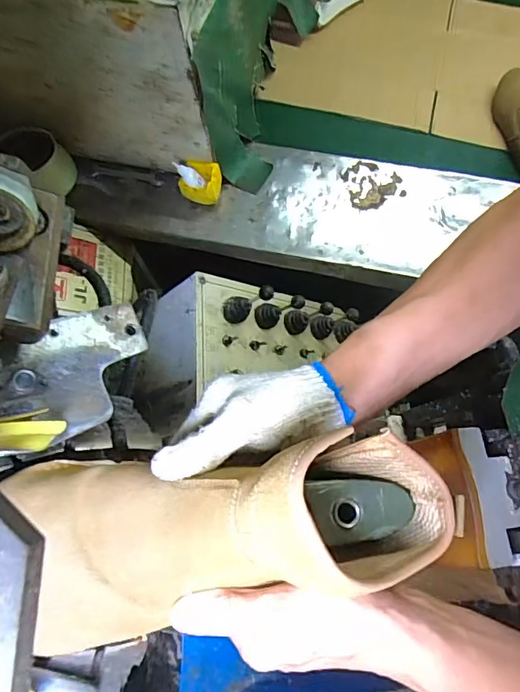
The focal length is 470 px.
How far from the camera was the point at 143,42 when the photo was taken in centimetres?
60.8

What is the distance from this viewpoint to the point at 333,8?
38.67 inches

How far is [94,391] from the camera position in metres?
0.37

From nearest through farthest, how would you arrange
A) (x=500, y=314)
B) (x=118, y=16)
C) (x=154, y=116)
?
(x=500, y=314) → (x=118, y=16) → (x=154, y=116)

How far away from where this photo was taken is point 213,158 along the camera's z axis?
2.666ft

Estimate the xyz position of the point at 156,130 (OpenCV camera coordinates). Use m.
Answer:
(-0.172, -0.358, 0.767)

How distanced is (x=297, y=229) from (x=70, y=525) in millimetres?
639

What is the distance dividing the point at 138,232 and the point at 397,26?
0.75 metres

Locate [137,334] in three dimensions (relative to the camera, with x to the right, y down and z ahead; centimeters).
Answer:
(-10.0, -1.1, 40.3)

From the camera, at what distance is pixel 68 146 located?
0.88 meters

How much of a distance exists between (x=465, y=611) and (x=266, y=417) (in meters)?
0.17

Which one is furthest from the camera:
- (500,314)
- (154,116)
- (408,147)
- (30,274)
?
(408,147)

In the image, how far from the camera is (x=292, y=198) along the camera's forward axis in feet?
2.79

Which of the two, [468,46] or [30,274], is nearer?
[30,274]

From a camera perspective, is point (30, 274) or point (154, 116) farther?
point (154, 116)

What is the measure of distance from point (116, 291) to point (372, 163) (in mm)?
536

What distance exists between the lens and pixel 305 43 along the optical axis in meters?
1.01

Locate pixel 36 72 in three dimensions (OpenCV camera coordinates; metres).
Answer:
(-0.339, -0.418, 0.707)

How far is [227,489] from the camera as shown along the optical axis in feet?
0.94

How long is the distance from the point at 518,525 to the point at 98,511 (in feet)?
1.01

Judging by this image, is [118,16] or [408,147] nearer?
[118,16]

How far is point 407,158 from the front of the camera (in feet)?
3.13

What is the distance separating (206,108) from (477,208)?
0.51m
